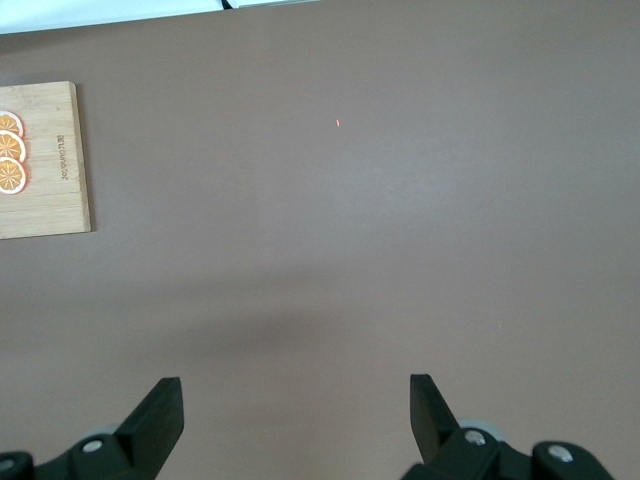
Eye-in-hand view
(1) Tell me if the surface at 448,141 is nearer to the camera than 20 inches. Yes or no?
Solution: no
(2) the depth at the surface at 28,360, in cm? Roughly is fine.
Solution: Roughly 64 centimetres from the viewpoint.
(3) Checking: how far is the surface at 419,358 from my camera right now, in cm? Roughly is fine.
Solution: Maybe 62 centimetres.
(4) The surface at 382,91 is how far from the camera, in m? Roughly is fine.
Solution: Depth: 0.60 metres.
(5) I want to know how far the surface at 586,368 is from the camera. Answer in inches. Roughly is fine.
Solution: 24 inches.
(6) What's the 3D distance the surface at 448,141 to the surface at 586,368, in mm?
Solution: Close to 426 millimetres.
